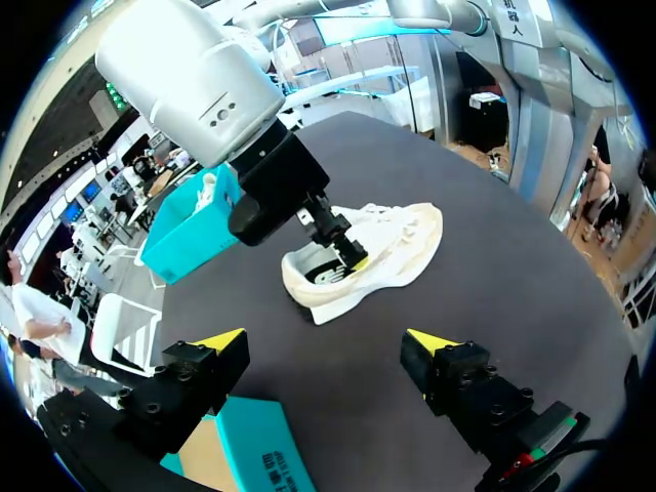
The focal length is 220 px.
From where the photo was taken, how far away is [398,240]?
0.30 meters

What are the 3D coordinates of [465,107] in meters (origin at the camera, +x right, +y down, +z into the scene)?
(1.331, -1.371, 1.397)

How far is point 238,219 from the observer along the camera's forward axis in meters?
0.21

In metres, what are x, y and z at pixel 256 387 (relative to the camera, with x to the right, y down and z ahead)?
(-0.115, 0.227, 0.295)

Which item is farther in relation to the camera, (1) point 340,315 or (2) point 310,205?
(1) point 340,315

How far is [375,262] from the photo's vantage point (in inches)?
11.39

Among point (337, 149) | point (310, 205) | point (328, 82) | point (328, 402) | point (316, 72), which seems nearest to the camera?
point (310, 205)

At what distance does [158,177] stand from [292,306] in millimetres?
2351

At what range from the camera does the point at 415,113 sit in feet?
5.38

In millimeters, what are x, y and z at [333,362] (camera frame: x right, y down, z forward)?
(11, 166, 293)

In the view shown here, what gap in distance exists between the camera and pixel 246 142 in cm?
14.7

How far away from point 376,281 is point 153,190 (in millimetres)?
2285

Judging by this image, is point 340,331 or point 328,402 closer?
point 328,402

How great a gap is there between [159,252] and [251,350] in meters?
0.38

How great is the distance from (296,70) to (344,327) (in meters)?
6.38

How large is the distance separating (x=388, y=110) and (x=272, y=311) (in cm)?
242.2

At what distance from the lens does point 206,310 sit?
43.6 centimetres

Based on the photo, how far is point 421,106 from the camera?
1.57 metres

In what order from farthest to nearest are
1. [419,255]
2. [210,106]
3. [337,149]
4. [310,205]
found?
[337,149], [419,255], [310,205], [210,106]

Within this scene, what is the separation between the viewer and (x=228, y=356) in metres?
0.08

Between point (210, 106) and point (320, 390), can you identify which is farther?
point (320, 390)

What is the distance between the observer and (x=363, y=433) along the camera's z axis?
0.698ft

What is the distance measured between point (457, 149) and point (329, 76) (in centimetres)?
452.4
